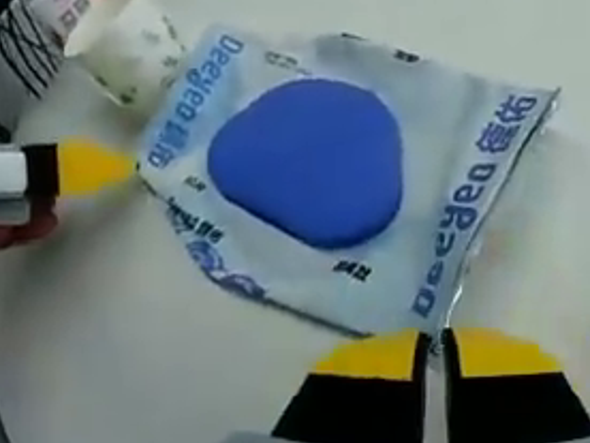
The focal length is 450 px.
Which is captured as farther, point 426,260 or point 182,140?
point 182,140

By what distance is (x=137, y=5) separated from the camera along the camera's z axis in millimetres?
222

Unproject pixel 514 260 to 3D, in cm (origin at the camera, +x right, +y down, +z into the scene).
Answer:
(7.2, 1.5, 14.0)

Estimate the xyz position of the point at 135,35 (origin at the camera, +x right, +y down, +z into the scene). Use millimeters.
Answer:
(-94, -96, 228)

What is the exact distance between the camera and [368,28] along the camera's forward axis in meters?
0.23

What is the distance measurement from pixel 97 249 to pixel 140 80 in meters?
0.10

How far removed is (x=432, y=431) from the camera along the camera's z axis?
0.425 feet

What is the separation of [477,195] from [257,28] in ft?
0.69

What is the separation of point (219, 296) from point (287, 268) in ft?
0.13

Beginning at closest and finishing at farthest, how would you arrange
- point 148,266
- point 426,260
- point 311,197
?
point 426,260 < point 311,197 < point 148,266

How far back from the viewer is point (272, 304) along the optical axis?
18.4 centimetres

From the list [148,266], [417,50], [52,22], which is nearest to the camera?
[417,50]

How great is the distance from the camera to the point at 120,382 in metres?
0.21

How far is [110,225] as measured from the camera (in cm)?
26.9

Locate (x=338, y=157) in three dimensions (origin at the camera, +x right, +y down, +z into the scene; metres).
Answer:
(0.018, -0.026, 0.184)

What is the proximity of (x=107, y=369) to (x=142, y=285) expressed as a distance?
0.166 feet

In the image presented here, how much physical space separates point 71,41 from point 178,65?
0.258ft

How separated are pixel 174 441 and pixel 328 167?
5.52 inches

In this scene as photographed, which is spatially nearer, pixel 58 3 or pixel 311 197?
pixel 311 197

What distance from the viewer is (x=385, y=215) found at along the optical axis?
0.532 ft

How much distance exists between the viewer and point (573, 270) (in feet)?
0.42

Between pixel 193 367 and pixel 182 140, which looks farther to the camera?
pixel 182 140

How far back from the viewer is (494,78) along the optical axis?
174 mm
